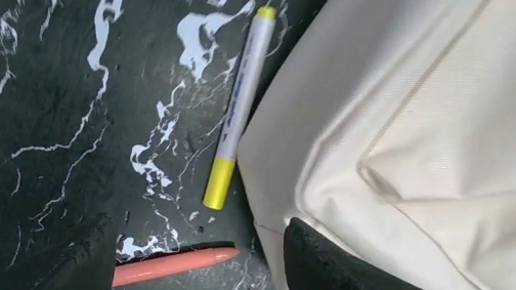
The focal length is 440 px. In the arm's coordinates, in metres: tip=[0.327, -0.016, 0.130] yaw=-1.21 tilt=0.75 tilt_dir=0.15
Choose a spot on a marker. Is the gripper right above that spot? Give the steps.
Marker: at (262, 27)
Going straight down, the gripper lands at: (161, 172)
Gap right in the image ~ 0.060 m
Gap up in the image ~ 0.084 m
Image right, in the arm's axes = (cos(yaw), sin(yaw)) = (cos(-1.21), sin(-1.21)) = (0.353, -0.936)
Image up, in the arm's axes = (-sin(yaw), cos(yaw)) = (0.936, 0.353)
Move = gap right * image right + gap up * image up = 0.060 * (0.353, -0.936) + 0.084 * (0.936, 0.353) = (0.100, -0.027) m
Target = tip + move = (0.327, -0.016) + (0.100, -0.027) = (0.427, -0.043) m
Length of the move = sqrt(0.100**2 + (-0.027)**2) = 0.104 m
Lined up (within 0.02 m)? 0.104 >= 0.02, so no
